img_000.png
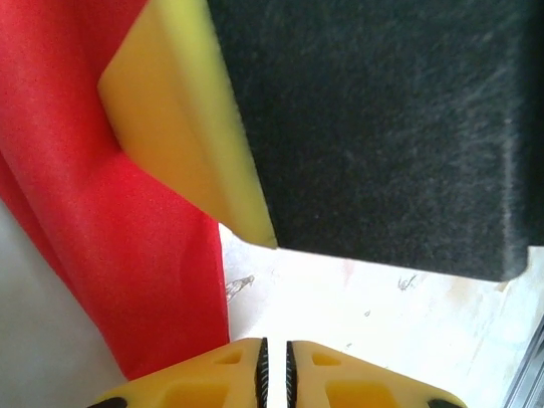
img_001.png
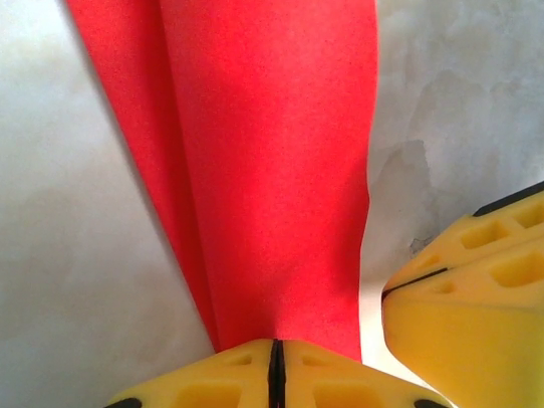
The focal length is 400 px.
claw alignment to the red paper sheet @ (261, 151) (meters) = 0.004 left, then 0.046 up
